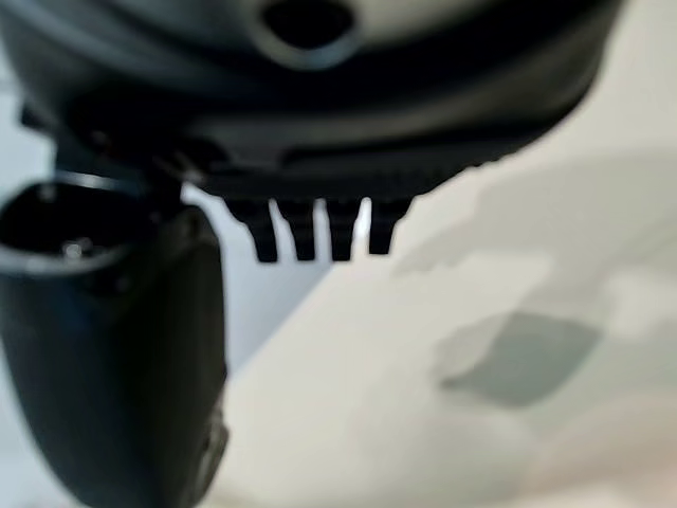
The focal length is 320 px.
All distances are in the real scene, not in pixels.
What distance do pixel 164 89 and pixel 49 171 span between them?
3.4 cm

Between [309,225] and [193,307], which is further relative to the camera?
[309,225]

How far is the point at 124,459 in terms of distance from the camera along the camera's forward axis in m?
0.079

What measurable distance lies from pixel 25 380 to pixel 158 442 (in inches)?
1.30

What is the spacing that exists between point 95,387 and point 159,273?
28 millimetres

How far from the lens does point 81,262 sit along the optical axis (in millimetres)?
64

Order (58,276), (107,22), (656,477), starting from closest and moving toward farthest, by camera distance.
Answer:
(107,22) → (58,276) → (656,477)

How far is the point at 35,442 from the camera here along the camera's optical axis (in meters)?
0.075

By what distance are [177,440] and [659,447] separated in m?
0.238

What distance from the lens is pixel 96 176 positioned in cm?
6.1

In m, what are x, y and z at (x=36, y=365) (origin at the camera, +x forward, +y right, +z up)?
(0.067, -0.064, -0.021)

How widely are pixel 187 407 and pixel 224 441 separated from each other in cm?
3.9

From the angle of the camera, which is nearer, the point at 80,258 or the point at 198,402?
the point at 80,258

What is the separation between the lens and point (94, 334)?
0.220ft

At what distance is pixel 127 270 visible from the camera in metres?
0.066

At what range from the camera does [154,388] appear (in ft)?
0.252

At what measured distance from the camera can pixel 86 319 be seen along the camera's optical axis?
0.066m

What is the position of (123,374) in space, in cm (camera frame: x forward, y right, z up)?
(7.1, -4.8, -2.4)

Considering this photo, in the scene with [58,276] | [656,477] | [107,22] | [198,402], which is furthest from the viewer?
[656,477]

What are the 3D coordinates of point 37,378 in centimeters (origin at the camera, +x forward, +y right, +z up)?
(6.8, -6.5, -2.4)

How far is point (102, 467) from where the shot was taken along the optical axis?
7.9 centimetres

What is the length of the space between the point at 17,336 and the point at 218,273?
0.142 ft
